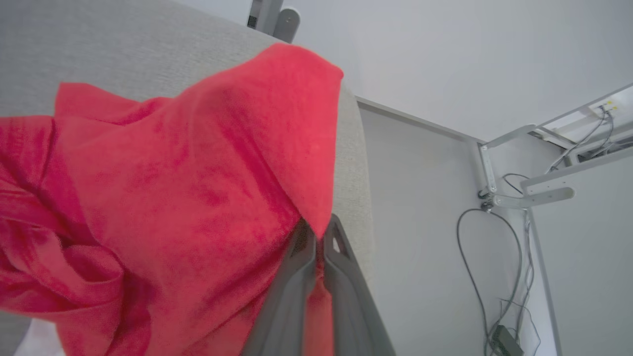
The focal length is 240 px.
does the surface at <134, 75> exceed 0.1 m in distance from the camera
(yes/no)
Yes.
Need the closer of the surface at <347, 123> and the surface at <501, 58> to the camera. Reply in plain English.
Comparing the surface at <347, 123> with the surface at <501, 58>, the nearer to the camera is the surface at <347, 123>.
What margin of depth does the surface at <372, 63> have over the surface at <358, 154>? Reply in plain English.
Relative to the surface at <358, 154>, the surface at <372, 63> is further back by 0.335 m.
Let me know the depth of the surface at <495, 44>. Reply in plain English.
From the viewpoint of this photo, the surface at <495, 44> is 0.617 m away.
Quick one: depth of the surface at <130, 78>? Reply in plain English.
The surface at <130, 78> sits 0.208 m from the camera.
